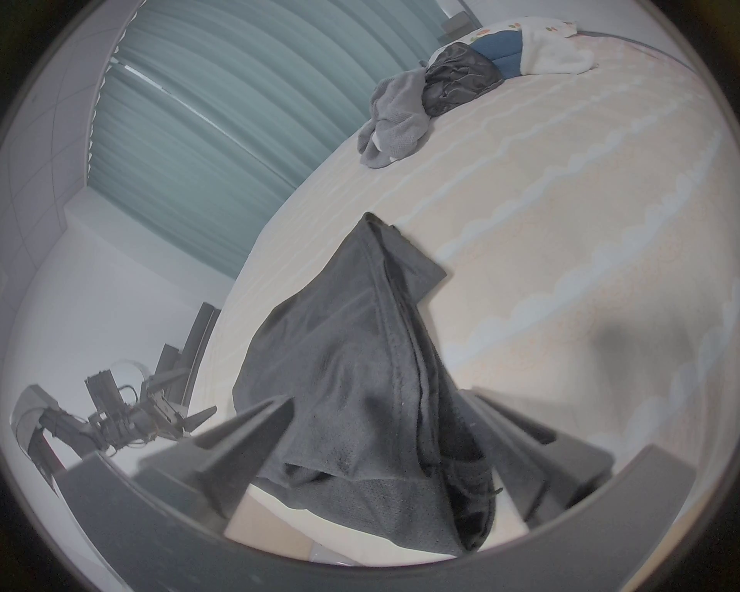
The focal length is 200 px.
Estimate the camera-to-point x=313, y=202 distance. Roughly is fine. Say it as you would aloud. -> fifty-six centimetres
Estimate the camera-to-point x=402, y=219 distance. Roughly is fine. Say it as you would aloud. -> twenty-one centimetres
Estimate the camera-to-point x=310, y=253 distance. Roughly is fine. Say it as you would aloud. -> thirty-five centimetres
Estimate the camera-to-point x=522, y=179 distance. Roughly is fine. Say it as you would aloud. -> twelve centimetres
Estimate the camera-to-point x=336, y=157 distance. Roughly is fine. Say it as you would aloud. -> seventy-eight centimetres
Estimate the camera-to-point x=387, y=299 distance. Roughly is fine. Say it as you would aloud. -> fourteen centimetres
